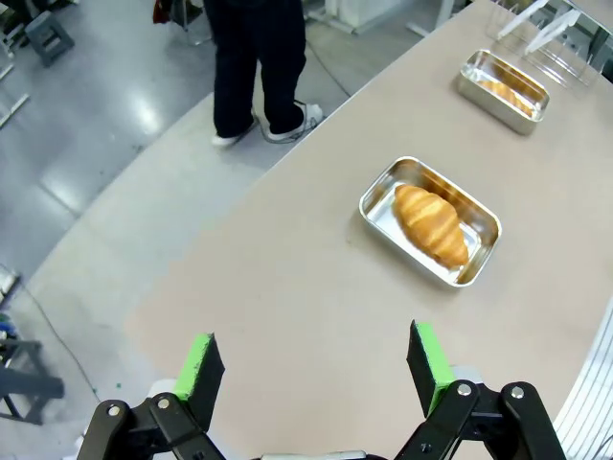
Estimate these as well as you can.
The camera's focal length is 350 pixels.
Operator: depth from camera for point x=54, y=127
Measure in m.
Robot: 1.860 meters.
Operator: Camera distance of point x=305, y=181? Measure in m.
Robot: 0.532 meters.
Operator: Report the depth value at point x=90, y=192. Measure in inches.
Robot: 64.3 inches.
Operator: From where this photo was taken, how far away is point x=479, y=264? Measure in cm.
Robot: 44.1 centimeters.
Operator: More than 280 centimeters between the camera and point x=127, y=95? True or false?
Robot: False.
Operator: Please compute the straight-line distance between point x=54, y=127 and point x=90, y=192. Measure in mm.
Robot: 782 millimeters.
